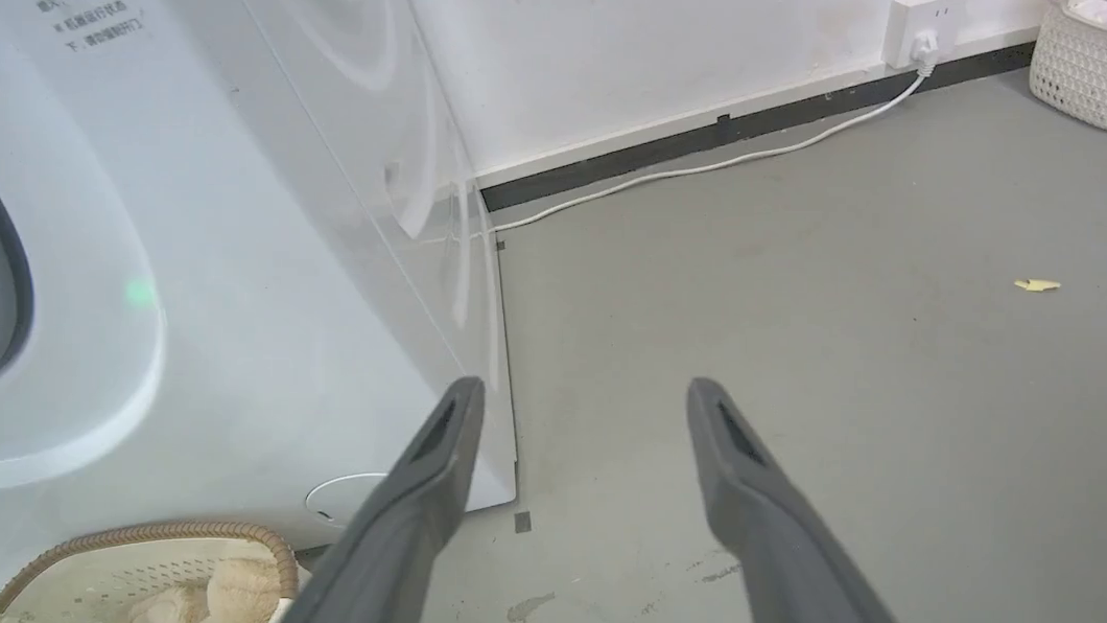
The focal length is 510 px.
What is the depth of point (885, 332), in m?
0.552
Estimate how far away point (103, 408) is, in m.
0.334
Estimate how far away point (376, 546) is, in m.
0.070
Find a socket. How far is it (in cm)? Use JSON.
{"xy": [937, 19], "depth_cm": 69.0}
